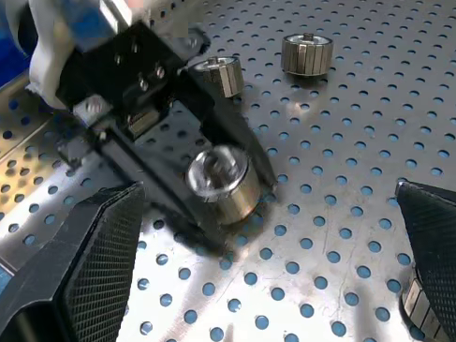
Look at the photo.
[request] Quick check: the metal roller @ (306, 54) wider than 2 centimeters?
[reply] Yes
